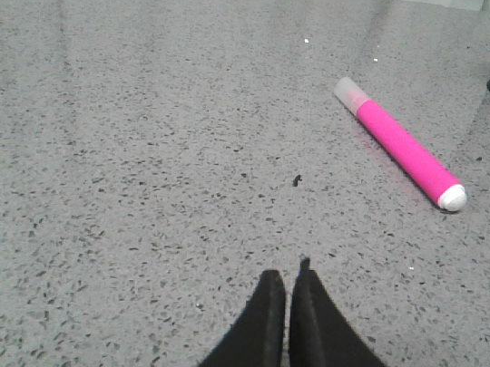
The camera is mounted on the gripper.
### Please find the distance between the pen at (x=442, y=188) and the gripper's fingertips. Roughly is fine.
My estimate: 136 mm.

